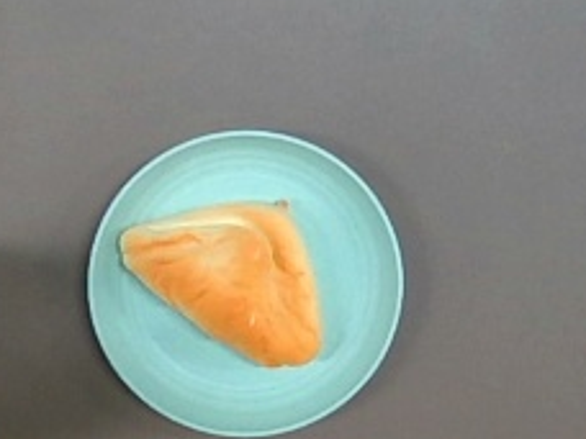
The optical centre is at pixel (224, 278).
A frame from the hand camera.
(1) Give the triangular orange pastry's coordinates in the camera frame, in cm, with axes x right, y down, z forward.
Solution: 0.0, 0.0, 60.4
